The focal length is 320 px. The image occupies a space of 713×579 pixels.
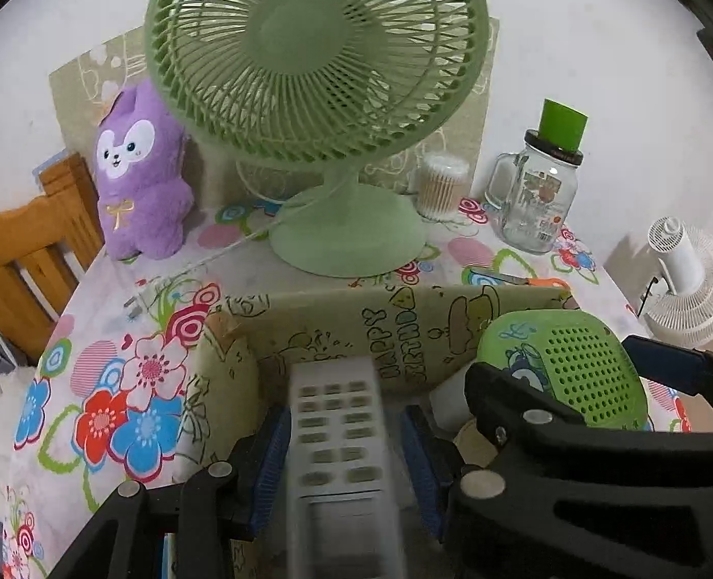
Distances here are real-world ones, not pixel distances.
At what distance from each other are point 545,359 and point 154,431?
0.240 m

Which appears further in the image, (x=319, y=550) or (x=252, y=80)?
(x=252, y=80)

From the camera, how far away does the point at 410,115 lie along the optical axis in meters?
0.176

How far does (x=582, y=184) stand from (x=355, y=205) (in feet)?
1.447

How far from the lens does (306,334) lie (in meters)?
0.149

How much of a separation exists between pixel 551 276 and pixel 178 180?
437mm

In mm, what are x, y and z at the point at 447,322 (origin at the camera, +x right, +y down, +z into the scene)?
(46, 16, 154)

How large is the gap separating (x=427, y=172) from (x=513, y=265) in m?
0.146

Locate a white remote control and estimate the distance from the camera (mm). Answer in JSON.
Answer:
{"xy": [344, 457], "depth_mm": 117}

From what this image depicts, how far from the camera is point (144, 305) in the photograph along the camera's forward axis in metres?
0.261

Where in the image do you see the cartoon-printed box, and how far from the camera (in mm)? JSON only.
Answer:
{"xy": [339, 324], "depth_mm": 147}

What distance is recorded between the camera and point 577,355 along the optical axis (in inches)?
4.25

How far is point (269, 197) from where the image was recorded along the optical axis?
1.315ft

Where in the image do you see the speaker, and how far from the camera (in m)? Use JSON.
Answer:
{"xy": [575, 365], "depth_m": 0.104}

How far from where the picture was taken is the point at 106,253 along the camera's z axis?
0.330 m

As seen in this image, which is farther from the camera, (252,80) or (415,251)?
(415,251)

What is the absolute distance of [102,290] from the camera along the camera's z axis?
0.278 metres

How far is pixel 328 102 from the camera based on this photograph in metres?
0.159

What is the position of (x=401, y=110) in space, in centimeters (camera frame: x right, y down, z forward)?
(2.8, -11.0, 16.9)

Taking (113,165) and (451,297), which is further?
(113,165)
